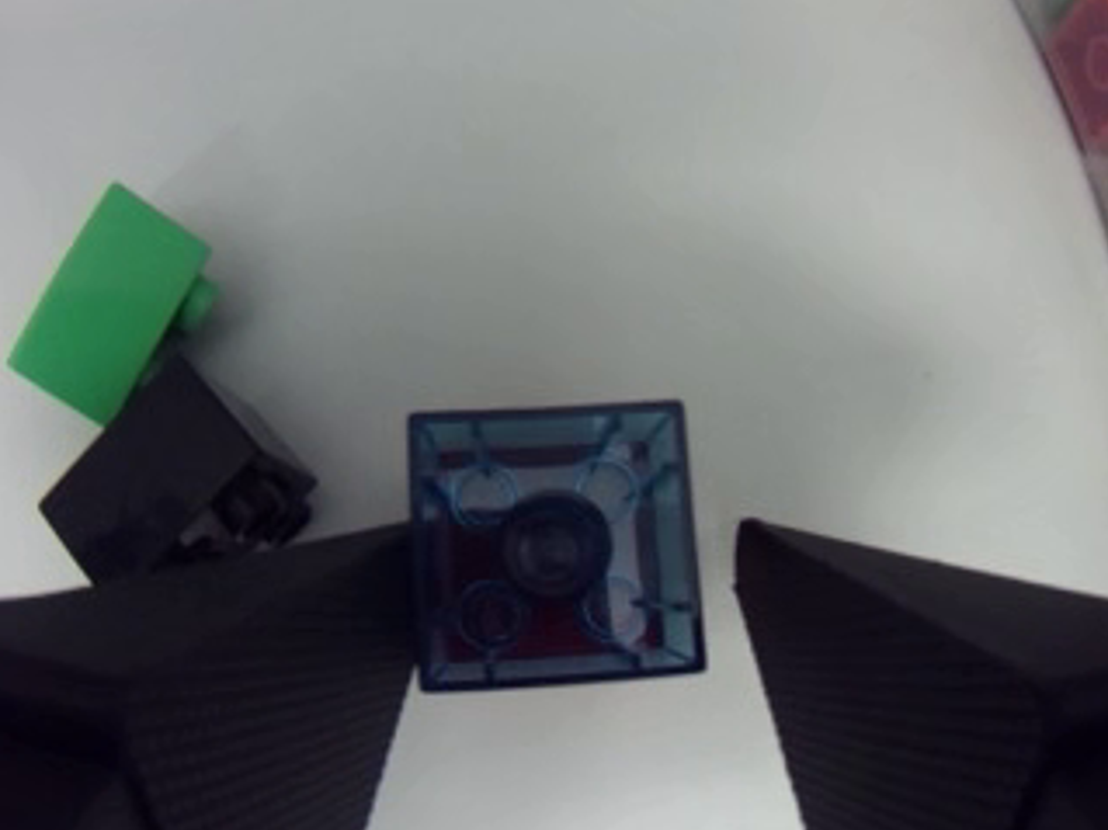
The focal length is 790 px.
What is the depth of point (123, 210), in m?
0.100
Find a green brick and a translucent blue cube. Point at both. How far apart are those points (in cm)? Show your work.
Green brick: pixel (130, 289), depth ≈ 10.0 cm
Translucent blue cube: pixel (554, 540), depth ≈ 9.1 cm
Gap in the image plane ≈ 6.9 cm
Depth gap = 10.0 - 9.1 = 0.9 cm
Distance = √(gap in the image plane² + depth gap²) = √(6.9² + 0.9²) = 7.0 cm
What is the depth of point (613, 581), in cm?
9.0
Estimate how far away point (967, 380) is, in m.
0.140
